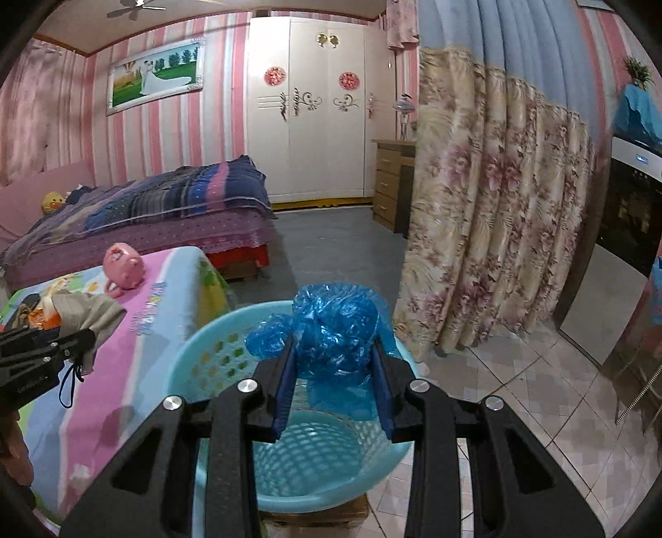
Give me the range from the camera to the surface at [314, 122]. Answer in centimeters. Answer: 220.8 cm
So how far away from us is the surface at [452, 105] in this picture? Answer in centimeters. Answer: 43.6 cm
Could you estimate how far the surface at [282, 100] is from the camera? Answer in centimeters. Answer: 201.1 cm
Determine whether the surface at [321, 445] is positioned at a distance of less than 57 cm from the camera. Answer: yes
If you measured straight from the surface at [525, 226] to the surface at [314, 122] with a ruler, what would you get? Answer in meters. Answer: 2.218 m
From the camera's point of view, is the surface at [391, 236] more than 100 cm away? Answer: yes
